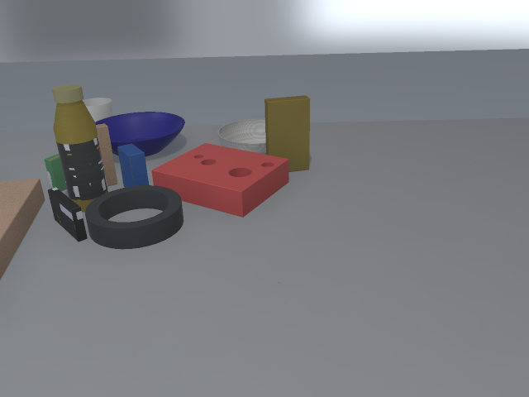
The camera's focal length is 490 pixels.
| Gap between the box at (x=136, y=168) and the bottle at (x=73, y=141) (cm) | 3 |
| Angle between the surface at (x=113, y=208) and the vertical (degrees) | 0 |
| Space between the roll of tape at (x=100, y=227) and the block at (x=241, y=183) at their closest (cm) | 2 |
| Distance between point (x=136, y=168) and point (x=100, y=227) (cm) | 12 |
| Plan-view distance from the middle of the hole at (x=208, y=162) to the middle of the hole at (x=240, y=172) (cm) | 5 |
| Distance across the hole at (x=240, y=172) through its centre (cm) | 3 |
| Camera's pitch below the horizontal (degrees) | 26 |
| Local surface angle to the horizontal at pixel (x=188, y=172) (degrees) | 0 |
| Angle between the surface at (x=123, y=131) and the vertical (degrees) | 48 |
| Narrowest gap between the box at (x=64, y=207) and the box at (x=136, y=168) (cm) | 8 |
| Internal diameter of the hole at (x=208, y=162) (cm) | 2 |
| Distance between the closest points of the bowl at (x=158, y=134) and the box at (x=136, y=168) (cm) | 6 |
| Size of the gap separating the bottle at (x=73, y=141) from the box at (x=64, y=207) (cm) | 2 |
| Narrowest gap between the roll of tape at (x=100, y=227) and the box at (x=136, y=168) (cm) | 2 |
